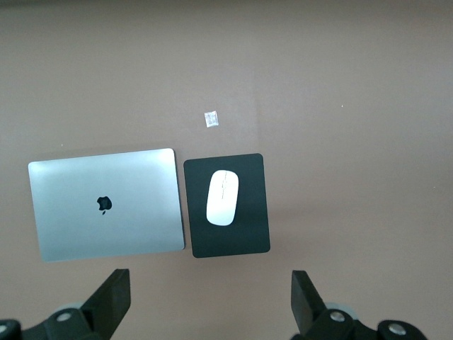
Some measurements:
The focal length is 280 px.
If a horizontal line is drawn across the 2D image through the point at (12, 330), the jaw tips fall above it.
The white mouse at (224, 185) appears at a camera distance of 55.5 centimeters.
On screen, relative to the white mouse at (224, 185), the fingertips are lower.
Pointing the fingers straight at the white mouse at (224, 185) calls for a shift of 0.0 centimeters right and 0.2 centimeters up.
